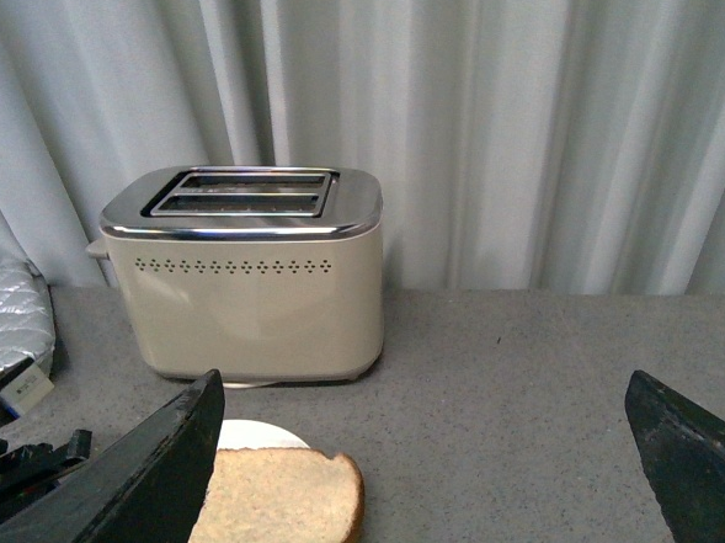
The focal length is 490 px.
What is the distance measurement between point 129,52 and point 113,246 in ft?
0.741

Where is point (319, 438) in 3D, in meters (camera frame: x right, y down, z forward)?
(-0.039, 0.150, 0.439)

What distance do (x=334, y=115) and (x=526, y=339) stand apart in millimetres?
345

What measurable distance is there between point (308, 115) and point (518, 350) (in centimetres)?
35.9

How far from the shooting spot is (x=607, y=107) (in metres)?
0.548

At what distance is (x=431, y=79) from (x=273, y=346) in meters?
0.329

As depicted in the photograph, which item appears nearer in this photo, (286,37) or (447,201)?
(286,37)

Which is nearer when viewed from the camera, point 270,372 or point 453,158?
point 270,372

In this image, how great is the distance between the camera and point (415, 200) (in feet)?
1.974

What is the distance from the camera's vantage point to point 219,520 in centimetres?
35.6

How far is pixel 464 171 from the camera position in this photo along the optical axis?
610 mm

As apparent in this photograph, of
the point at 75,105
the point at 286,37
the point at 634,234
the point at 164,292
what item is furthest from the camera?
the point at 634,234

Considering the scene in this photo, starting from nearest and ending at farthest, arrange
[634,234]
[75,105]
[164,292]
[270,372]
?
[164,292] < [270,372] < [75,105] < [634,234]

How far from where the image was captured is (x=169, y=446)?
0.078 m

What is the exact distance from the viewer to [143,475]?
0.071m

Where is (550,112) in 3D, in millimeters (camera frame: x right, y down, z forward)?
(204, -172, 525)

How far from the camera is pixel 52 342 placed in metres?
0.508

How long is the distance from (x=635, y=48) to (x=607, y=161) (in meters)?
0.124

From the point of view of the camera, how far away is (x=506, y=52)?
52.0 centimetres

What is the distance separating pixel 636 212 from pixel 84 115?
68.0cm

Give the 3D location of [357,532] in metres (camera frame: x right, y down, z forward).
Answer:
(-0.003, 0.180, 0.335)

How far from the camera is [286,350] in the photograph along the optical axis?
46.2 centimetres

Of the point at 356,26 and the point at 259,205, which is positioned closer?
the point at 259,205
